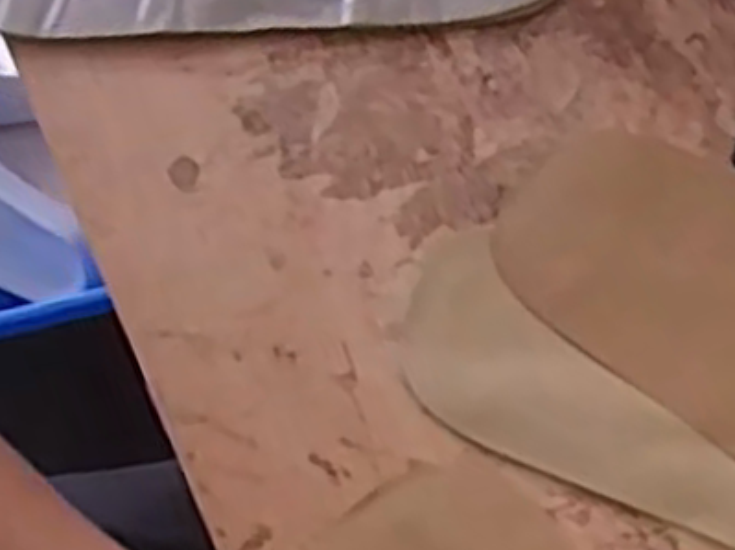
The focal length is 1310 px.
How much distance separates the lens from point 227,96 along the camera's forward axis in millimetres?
555

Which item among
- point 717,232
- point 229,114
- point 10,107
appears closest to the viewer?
point 717,232

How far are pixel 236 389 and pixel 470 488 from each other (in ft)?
0.31

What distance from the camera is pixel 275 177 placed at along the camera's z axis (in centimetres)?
53.8

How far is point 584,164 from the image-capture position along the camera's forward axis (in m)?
0.52

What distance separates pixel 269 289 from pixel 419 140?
3.43 inches

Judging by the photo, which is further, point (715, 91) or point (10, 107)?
point (10, 107)

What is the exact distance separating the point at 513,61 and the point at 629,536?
204 millimetres

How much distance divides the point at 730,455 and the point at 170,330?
0.701ft

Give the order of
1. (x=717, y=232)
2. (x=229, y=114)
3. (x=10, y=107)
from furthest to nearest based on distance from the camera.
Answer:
(x=10, y=107), (x=229, y=114), (x=717, y=232)

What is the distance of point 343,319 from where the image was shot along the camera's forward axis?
0.51m

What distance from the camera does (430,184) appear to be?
1.729ft

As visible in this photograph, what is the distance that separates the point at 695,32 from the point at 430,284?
16.1 centimetres

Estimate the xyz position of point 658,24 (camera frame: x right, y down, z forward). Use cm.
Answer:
(12.3, -10.6, 54.6)

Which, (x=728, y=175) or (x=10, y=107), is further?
(x=10, y=107)

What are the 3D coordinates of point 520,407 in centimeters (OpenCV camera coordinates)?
(5.6, 4.8, 47.5)

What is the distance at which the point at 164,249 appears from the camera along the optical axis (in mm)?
524

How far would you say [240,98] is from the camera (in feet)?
1.82

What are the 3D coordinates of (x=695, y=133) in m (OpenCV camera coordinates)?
(0.133, -0.058, 0.524)

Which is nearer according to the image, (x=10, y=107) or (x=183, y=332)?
(x=183, y=332)

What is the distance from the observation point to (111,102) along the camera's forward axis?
0.56 m

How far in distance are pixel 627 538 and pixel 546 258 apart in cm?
11.2

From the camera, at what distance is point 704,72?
0.54 m
